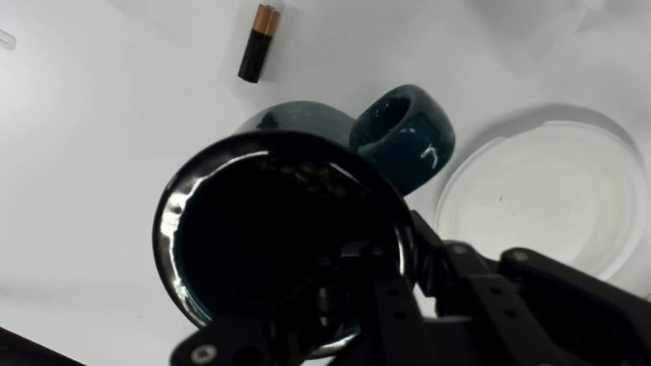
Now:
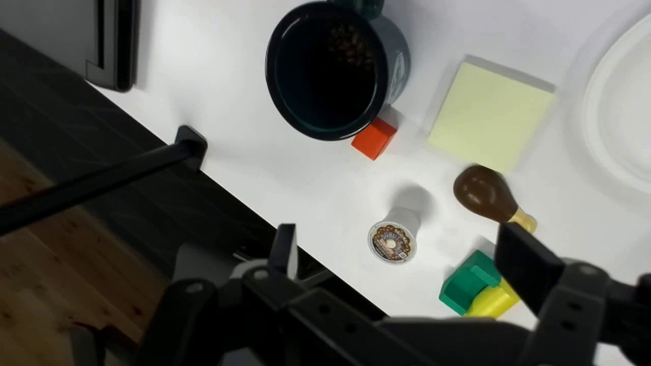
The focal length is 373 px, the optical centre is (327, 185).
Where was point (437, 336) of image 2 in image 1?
on the gripper
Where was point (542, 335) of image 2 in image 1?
on the gripper
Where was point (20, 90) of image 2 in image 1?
out of view
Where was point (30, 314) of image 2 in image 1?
out of view
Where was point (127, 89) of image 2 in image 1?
out of view
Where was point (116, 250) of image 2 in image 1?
out of view
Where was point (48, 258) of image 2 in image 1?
out of view
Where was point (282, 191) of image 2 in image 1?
[103, 330]
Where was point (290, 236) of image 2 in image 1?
on the gripper
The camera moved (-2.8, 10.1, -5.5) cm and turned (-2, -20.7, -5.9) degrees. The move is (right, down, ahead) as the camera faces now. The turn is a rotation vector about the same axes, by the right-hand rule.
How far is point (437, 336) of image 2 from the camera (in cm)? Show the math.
Match in image 1: it moves with the camera, so can't triangulate
Depth ≈ 9.0 cm
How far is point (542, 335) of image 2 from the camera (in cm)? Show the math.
Match in image 1: it moves with the camera, so can't triangulate
Depth ≈ 7.9 cm
